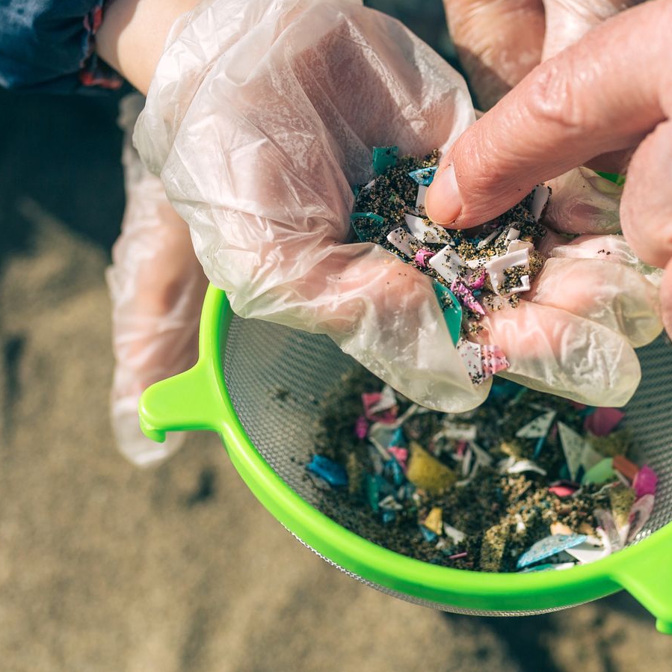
[request] Depth estimate for the wrinkled glove at 298,168, please.
[reply] The picture puts the wrinkled glove at 298,168 at a depth of 24.8 centimetres.
